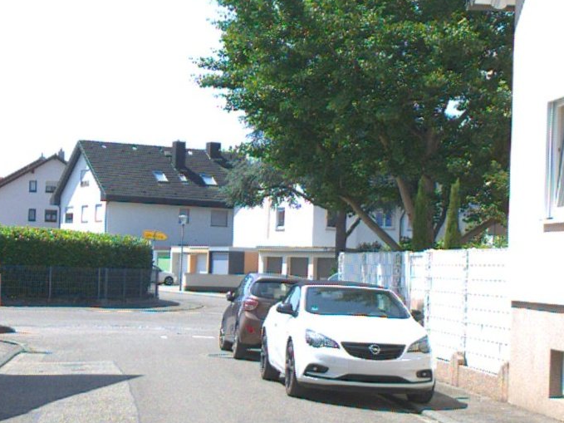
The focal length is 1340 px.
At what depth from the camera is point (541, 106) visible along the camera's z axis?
16.4 meters

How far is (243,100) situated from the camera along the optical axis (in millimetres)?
28994

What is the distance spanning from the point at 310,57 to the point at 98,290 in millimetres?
23791

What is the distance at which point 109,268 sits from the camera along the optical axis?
48.9 meters

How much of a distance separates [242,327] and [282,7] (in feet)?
19.7

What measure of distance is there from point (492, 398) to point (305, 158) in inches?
464

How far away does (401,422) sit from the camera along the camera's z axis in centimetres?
1472

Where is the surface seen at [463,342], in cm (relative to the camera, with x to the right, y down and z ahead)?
(266, 185, 2000)

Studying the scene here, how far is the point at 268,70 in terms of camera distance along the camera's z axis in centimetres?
2592

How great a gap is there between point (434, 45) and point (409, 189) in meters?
4.04

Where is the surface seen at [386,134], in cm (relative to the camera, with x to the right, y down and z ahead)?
(204, -145, 2685)

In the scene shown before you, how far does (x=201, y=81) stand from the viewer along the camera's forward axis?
1159 inches

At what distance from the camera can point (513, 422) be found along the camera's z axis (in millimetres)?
15087

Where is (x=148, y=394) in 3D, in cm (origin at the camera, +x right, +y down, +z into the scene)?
(-160, 208, 1592)

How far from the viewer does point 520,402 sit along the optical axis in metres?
16.9

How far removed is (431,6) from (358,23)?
1.85 m

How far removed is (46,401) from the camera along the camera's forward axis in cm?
1523
